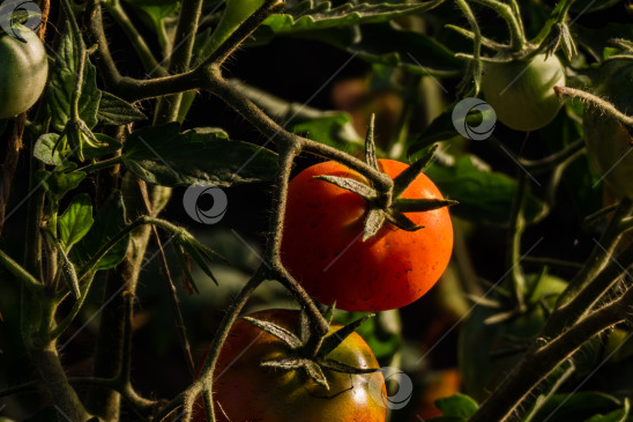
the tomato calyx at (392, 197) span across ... 3.7 cm
